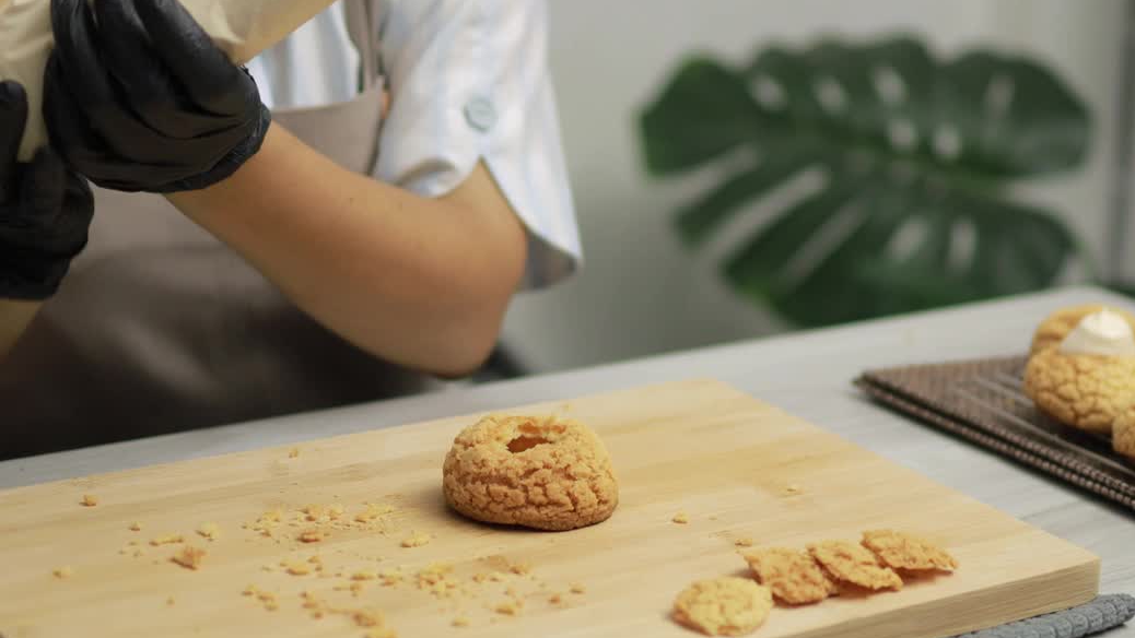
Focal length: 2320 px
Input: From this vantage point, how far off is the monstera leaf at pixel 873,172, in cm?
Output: 219.1
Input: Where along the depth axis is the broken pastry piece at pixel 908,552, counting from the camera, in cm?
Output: 93.5
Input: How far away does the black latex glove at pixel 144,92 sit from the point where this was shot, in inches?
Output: 38.6
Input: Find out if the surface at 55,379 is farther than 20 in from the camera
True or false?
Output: True.
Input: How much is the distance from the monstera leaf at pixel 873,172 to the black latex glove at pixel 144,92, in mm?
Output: 1276
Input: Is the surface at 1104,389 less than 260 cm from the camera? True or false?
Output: True.
